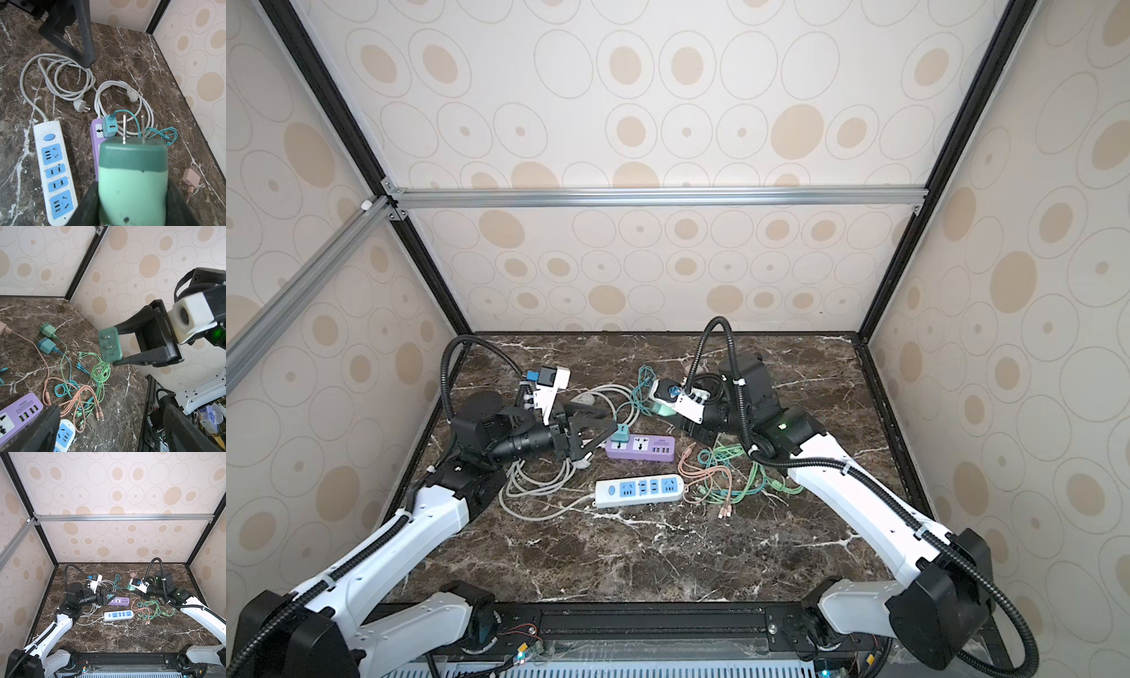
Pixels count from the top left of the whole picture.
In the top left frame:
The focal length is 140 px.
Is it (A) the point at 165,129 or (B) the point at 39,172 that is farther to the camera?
(A) the point at 165,129

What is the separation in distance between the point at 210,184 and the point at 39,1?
567mm

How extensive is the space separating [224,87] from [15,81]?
63.7cm

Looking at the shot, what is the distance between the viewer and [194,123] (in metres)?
0.509

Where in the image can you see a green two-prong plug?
[132,179]

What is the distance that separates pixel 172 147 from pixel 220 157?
219 mm

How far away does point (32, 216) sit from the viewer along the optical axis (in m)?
0.284

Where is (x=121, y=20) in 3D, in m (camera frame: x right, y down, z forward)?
(0.042, -0.432, 0.682)

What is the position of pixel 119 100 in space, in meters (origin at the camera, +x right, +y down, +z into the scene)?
(0.022, -0.039, 0.455)

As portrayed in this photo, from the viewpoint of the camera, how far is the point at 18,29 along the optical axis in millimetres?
467

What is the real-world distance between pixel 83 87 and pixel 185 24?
0.504m

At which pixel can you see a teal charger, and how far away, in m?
(109, 125), 0.321 m

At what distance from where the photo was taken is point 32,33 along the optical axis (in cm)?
47.4

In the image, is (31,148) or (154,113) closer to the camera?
(31,148)

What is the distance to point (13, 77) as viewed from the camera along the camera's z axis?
15.45 inches

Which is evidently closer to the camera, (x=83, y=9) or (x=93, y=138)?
(x=83, y=9)

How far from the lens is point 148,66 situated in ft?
1.902

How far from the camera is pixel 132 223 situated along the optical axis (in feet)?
0.249

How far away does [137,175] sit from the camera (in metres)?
0.075
